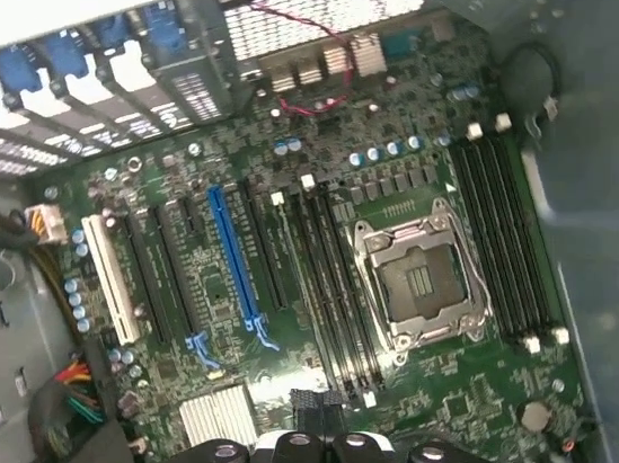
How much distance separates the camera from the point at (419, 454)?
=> 9.3 centimeters
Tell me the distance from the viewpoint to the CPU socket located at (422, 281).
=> 30.7 centimeters
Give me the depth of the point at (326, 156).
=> 30.4 centimeters
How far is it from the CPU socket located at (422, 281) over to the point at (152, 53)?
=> 21.7 centimeters
